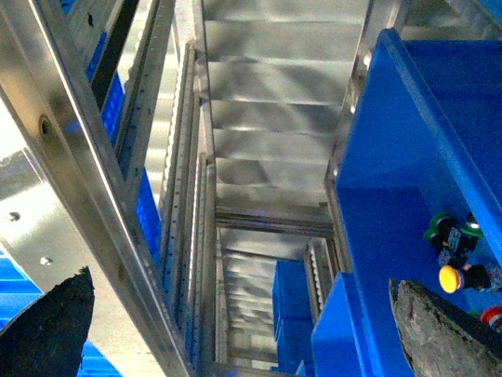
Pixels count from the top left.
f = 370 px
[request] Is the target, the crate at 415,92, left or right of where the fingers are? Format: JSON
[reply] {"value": "right"}
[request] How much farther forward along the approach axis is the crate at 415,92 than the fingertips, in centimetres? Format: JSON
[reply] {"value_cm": 35.8}
